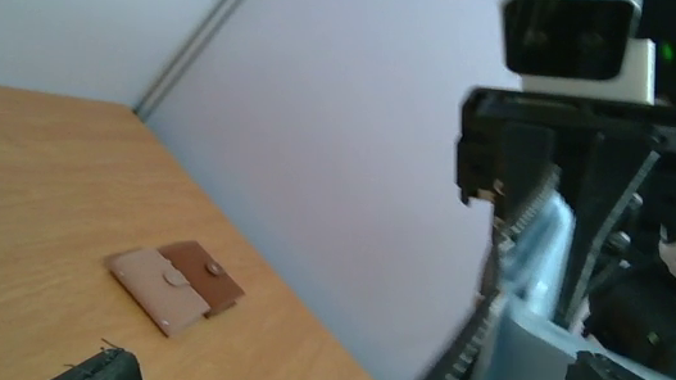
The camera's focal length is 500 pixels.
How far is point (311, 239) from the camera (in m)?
0.871
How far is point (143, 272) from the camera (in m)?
0.569
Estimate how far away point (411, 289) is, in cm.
83.9
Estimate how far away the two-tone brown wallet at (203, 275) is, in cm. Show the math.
Actual span ~ 10.8 cm
Edges: (179, 242), (228, 307)
Span in pixels = sqrt((228 - 179)**2 + (307 - 242)**2) = 81 px
Depth = focal length * actual span / span in pixels = 500 * 10.8 / 81 = 66.7 cm
